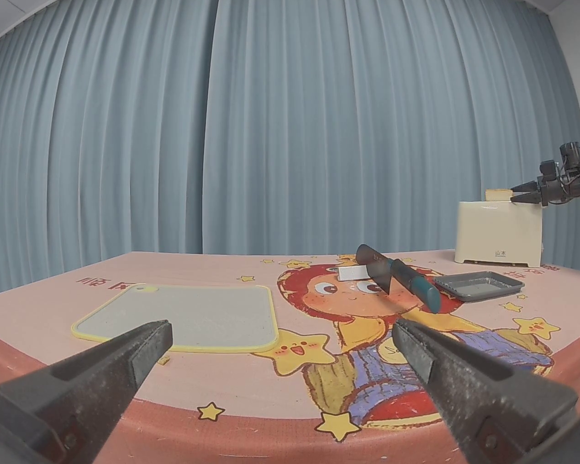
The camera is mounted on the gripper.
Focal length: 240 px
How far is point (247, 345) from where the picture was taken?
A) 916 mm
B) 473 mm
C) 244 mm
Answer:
C
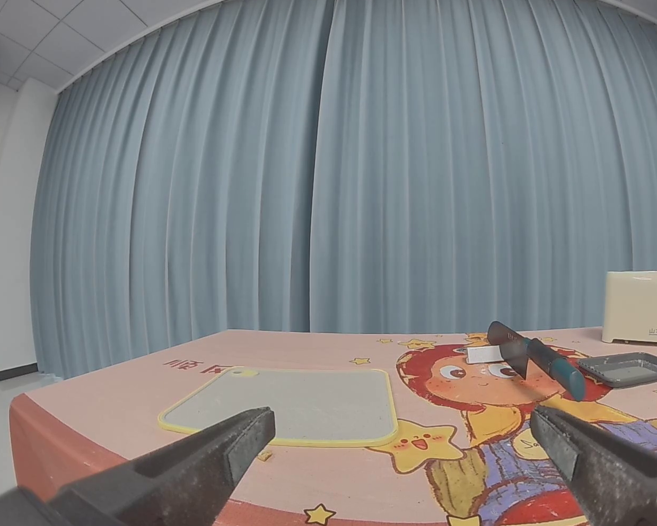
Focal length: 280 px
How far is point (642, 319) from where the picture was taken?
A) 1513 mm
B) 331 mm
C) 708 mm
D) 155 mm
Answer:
B
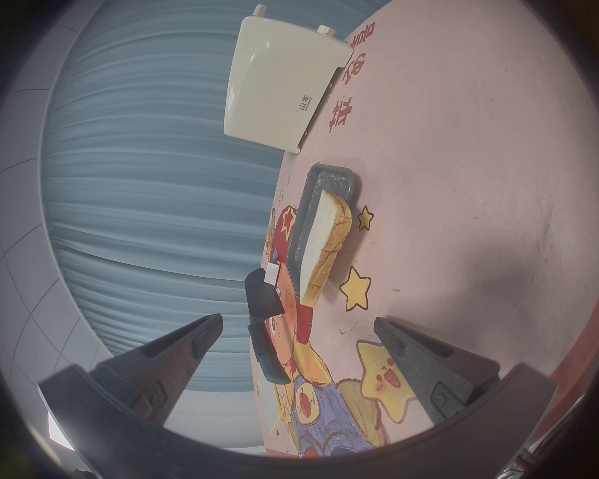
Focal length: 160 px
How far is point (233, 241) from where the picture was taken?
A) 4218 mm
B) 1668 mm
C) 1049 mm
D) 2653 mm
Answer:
C
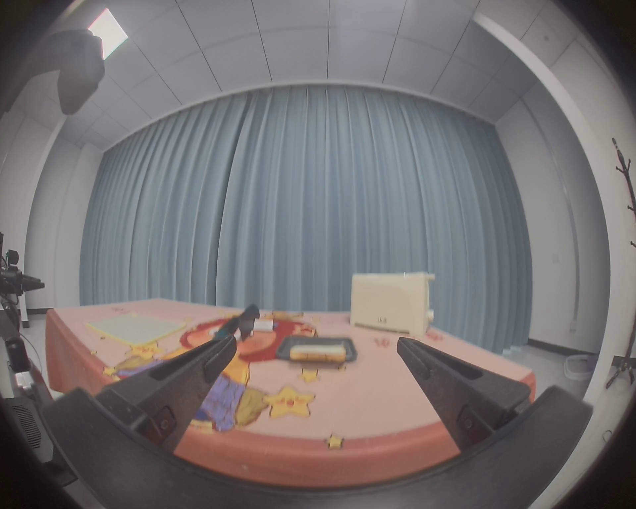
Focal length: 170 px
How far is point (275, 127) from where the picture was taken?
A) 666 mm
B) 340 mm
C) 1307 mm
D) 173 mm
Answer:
C
